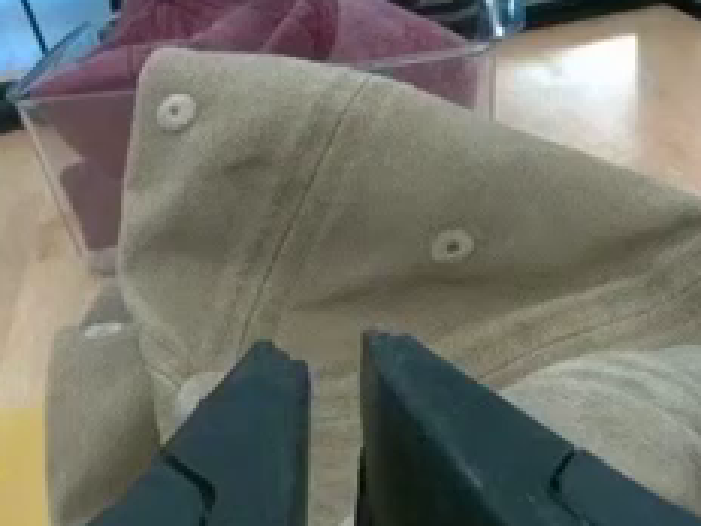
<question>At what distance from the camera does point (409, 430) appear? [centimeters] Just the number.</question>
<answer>9</answer>
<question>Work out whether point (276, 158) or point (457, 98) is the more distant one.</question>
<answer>point (457, 98)</answer>
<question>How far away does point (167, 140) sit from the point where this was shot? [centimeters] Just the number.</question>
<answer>21</answer>
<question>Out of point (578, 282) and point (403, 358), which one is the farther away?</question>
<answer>point (578, 282)</answer>
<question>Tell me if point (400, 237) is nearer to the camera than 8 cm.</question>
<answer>no</answer>
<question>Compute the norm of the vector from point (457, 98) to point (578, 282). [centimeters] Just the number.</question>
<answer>25</answer>
